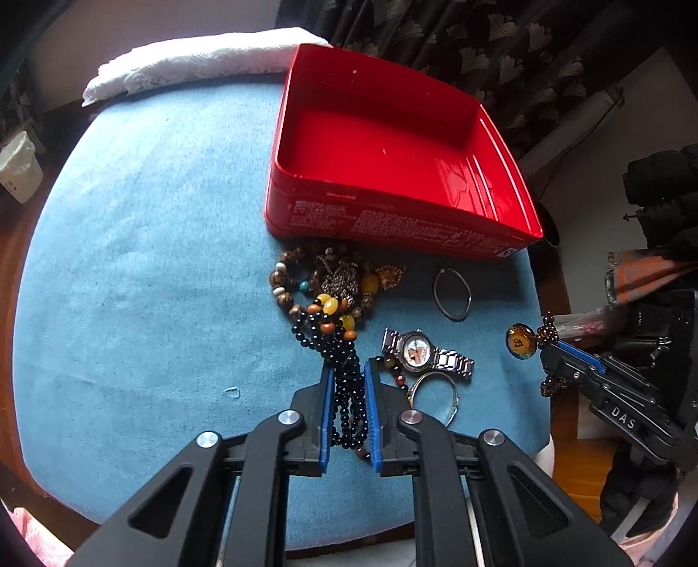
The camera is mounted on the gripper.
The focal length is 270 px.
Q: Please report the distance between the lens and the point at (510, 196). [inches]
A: Roughly 9.5 in from the viewpoint.
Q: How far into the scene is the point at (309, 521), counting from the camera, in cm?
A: The depth is 13.4 cm.
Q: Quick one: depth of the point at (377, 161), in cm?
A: That's 24.5 cm.
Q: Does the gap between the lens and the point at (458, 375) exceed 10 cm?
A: yes
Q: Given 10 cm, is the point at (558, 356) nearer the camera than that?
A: no
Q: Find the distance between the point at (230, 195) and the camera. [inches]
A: Its depth is about 7.3 in.
